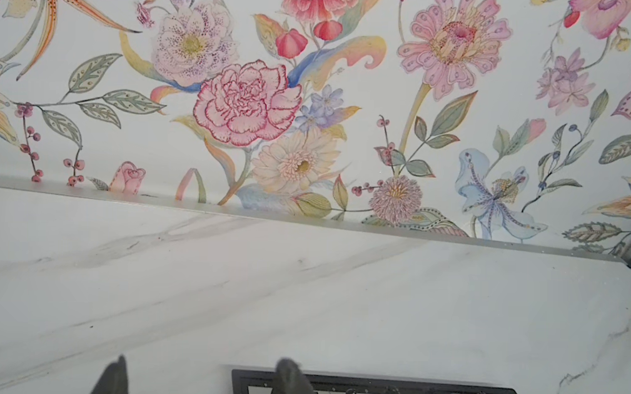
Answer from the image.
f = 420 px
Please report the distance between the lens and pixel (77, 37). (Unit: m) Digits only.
0.490
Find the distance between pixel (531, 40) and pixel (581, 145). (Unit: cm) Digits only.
21.6
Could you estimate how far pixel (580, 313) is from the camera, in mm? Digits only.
752
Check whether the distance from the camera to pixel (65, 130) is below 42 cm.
no
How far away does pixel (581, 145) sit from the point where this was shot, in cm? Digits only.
81.6
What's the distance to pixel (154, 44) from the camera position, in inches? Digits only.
20.7
